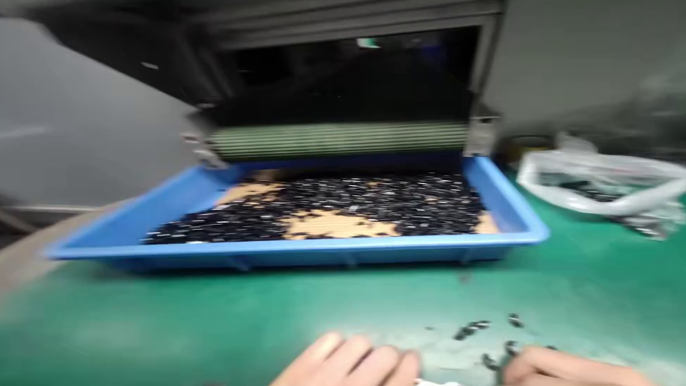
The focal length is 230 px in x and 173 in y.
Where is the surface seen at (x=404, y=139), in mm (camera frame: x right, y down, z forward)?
(103, -118, 381)

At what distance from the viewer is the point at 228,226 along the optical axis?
1.262 ft

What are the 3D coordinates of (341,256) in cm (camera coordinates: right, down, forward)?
(-0.1, 10.0, 26.5)

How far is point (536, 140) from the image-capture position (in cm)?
45.4

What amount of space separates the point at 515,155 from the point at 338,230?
17.72 inches

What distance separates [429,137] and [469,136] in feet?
0.212

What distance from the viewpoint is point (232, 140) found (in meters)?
0.442

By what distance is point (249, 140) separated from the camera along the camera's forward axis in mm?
435

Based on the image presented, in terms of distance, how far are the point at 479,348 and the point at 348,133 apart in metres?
0.403

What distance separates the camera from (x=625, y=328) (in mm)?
143

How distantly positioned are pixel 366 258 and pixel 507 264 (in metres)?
0.173

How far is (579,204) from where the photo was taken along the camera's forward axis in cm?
26.6

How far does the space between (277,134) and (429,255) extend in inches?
13.66

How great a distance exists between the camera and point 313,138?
0.410m

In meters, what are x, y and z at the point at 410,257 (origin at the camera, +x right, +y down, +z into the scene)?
(0.076, 0.097, 0.241)

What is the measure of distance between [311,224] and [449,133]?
29.4 cm

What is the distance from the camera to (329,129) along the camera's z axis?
1.308 ft

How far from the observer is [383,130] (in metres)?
0.378
